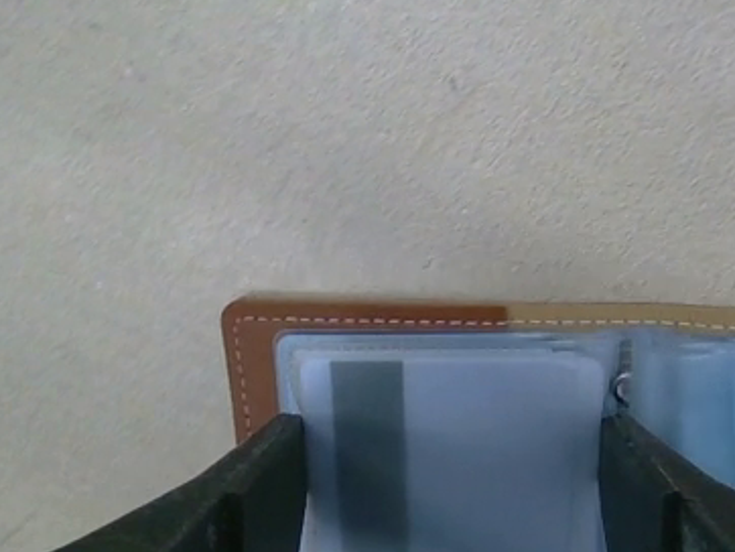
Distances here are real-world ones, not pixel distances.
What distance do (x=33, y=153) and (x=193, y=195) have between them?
0.035 m

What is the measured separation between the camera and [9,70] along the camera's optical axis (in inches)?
6.63

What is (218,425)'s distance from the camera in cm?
17.5

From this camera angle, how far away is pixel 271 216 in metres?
0.160

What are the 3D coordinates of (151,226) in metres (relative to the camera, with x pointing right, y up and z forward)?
(-0.043, 0.010, 0.168)

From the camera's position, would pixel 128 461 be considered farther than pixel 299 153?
Yes

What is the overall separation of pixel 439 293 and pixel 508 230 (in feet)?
0.060

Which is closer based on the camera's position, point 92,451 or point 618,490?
point 618,490

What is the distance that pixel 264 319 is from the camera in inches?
6.45

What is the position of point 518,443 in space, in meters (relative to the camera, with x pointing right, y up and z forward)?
(0.028, -0.031, 0.142)

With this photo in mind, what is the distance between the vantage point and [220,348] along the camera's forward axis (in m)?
0.170

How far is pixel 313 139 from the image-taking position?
15.4cm

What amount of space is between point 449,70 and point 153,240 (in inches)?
2.73

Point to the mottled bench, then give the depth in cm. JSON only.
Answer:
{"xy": [409, 53], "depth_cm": 14.5}

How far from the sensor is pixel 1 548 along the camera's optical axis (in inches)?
7.91

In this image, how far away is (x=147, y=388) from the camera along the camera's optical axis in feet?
0.582

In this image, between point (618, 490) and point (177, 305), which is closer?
point (618, 490)

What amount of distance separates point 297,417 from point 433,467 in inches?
1.07
